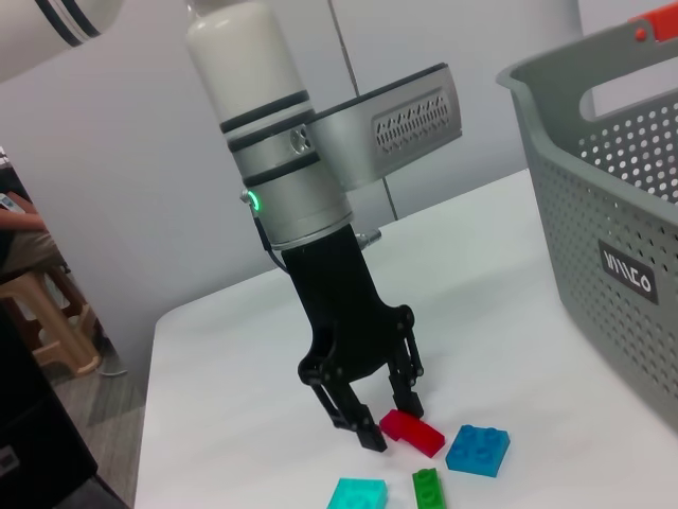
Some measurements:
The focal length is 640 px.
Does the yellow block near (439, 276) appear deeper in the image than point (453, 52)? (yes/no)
There isn't a yellow block in this view.

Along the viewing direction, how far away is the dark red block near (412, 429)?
440 mm

